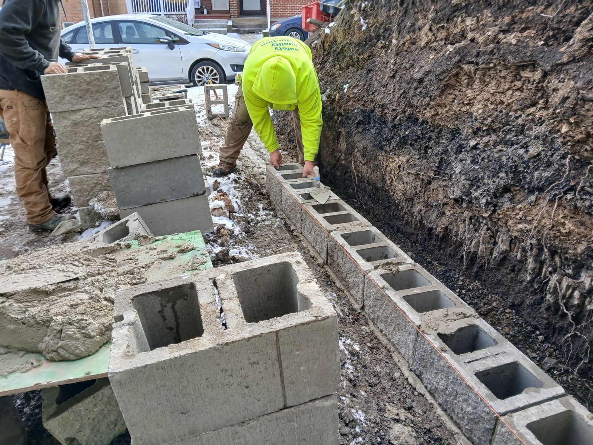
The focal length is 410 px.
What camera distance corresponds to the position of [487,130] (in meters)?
3.28

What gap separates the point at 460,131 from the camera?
3516 mm

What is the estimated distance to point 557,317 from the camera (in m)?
2.68

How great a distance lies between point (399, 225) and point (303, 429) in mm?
2639

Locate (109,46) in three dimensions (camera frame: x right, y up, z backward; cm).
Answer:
(-413, 387, -903)

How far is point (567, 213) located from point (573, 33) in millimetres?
1290

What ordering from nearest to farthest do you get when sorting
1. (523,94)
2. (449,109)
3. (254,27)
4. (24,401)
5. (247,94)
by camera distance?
(24,401) < (523,94) < (449,109) < (247,94) < (254,27)

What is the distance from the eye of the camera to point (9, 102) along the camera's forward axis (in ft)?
12.8

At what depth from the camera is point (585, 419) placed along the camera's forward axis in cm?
195

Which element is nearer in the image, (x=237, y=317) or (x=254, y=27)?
(x=237, y=317)

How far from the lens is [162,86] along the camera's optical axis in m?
9.52

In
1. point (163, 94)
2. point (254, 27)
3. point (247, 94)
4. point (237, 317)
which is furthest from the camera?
point (254, 27)

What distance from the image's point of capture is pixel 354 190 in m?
4.99

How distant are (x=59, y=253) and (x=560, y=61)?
3.71 metres

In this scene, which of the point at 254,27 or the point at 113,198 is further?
the point at 254,27

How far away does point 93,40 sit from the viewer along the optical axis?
26.8 ft

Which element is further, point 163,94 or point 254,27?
point 254,27

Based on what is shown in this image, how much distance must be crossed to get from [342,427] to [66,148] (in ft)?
11.2

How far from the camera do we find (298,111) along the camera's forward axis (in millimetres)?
4730

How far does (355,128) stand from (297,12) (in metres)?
14.7

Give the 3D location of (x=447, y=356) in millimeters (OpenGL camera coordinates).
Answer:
(842, -745, -2287)

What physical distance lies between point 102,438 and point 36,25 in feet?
12.3

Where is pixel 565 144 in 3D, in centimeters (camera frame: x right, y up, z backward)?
(178, 52, -271)
